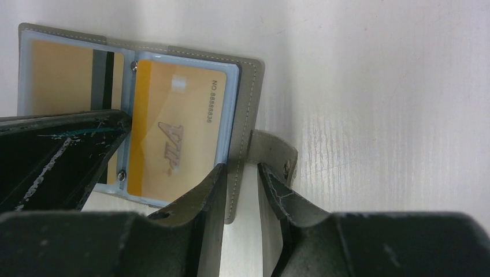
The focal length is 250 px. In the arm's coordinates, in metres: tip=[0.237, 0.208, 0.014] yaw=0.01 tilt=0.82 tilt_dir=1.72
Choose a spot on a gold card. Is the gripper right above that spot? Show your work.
Gold card: pixel (179, 90)
Going straight down, the gripper lands at: (242, 166)
Offset right in the image ≈ -0.036 m
Offset up in the image ≈ 0.045 m
Image right, in the arm's axes = (cos(yaw), sin(yaw)) = (cos(0.01), sin(0.01)) = (1.000, 0.010)
Image up, in the arm's axes = (-sin(yaw), cos(yaw)) = (-0.010, 1.000)
Move = offset right × image right + offset up × image up = -0.036 × (1.000, 0.010) + 0.045 × (-0.010, 1.000) = (-0.036, 0.045) m
Goal = tip + move = (0.237, 0.208) + (-0.036, 0.045) = (0.201, 0.253) m
Length of the move = √((-0.036)² + 0.045²) = 0.058 m
Lined up (within 0.02 m)? 0.058 ≥ 0.02, so no
